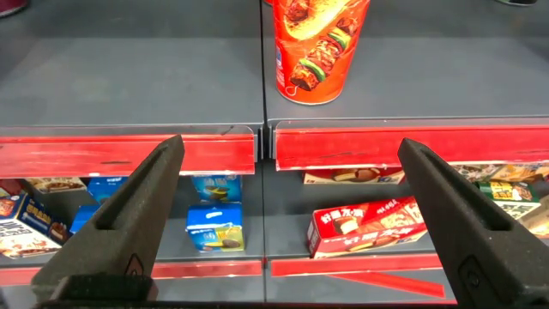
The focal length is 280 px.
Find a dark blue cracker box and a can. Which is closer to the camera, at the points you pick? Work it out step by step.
Dark blue cracker box: pixel (214, 220), depth: about 49.3 cm
Can: pixel (317, 24), depth: about 21.0 cm
Comparison: 21.0 < 49.3
Answer: can
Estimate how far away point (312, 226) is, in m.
0.54
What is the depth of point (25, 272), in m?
0.56
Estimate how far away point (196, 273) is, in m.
0.57
